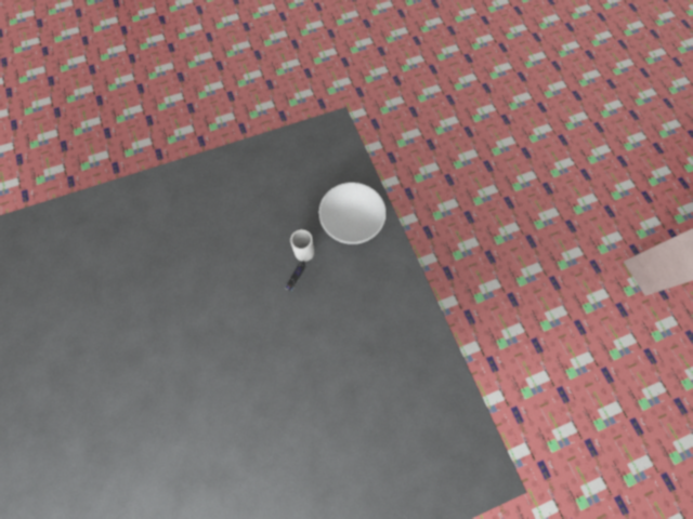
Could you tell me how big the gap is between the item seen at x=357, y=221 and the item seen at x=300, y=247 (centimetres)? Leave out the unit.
3.9
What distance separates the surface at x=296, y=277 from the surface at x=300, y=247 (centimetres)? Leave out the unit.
8.7
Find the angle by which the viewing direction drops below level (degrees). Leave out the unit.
71
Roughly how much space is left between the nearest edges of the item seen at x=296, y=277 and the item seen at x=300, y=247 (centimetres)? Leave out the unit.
0.8
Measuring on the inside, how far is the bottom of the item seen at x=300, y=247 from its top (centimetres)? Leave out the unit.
7.5
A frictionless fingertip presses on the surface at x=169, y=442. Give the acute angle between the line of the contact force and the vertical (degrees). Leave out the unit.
0
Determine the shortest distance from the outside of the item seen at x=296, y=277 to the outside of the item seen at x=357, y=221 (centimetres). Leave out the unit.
8.4
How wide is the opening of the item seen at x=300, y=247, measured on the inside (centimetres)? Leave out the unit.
4.2
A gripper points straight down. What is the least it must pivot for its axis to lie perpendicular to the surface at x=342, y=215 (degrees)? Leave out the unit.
3
